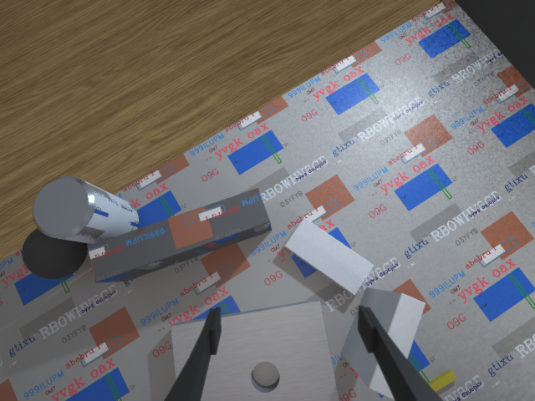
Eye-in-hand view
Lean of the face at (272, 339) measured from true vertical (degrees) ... 90
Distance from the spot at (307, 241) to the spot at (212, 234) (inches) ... 4.9
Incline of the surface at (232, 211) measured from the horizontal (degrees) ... 0
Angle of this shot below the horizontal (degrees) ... 78
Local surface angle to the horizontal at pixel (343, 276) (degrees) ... 0
